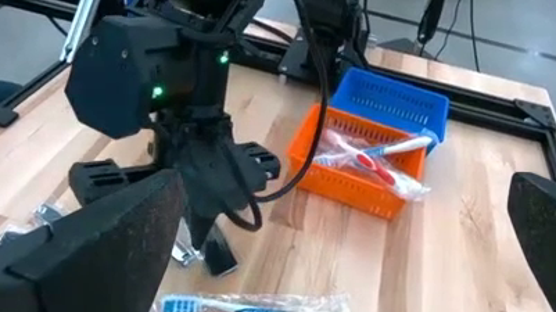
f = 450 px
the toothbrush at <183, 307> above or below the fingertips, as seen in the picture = below
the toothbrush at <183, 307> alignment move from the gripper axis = left: 5 inches, then down: 10 inches
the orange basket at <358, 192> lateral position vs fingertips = right: 2 inches
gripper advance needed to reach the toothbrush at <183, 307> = 9 inches
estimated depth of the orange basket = 20 inches
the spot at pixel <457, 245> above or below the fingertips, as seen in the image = below
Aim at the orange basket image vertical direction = down
